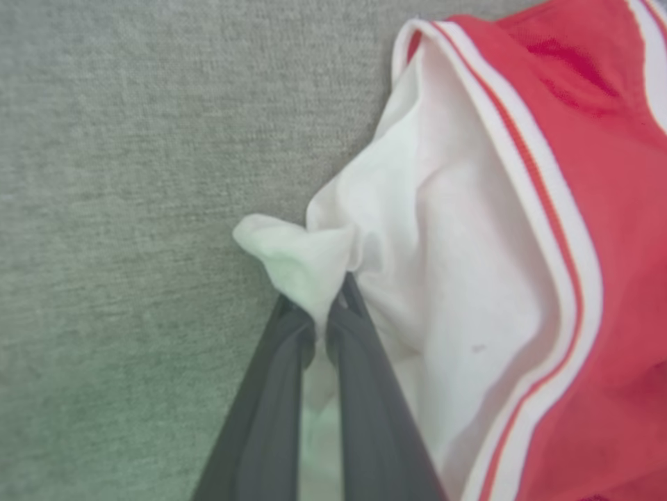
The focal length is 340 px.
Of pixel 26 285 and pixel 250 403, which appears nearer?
pixel 250 403

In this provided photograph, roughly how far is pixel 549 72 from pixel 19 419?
0.176 meters

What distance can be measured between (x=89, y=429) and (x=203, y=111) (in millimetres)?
89

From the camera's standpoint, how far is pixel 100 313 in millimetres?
86

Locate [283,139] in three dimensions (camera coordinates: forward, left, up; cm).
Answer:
(9.4, 1.4, 3.1)

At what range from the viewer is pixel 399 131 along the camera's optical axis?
0.086 m

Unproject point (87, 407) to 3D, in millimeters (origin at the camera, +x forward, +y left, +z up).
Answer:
(87, 64, -41)

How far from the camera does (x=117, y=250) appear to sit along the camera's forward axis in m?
0.086

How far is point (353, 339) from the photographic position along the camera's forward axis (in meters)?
0.071

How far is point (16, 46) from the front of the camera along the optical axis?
7.6 cm

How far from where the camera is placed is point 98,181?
83mm

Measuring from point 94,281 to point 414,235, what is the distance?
3.22 inches

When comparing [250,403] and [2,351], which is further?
[2,351]

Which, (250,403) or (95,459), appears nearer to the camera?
(250,403)

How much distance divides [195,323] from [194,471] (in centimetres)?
4.3

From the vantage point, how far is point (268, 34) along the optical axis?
0.091 m

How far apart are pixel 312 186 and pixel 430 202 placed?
0.033m

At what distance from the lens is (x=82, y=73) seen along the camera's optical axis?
0.264ft

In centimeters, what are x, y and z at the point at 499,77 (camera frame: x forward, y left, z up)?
(8.1, -4.1, 4.2)

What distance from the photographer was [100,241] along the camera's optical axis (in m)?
0.084

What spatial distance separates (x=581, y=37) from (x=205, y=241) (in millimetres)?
129
